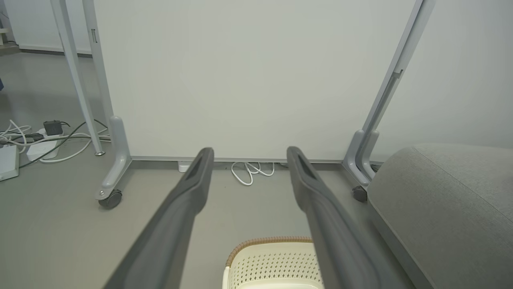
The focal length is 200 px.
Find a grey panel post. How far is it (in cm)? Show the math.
Location: (118, 135)
Opposite edges: (109, 195), (123, 125)
Span in pixels = √((123 - 109)² + (195 - 125)²) = 71 px
Physical span ≈ 23.9 cm
Depth = focal length × physical span / span in pixels = 200 × 23.9 / 71 = 67.3 cm
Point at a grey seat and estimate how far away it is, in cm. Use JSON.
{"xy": [441, 188], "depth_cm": 44.3}
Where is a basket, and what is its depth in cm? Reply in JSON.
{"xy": [273, 263], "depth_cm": 47.4}
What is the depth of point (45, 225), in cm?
54.2
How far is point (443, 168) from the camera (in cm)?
46.6
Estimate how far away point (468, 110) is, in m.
0.854
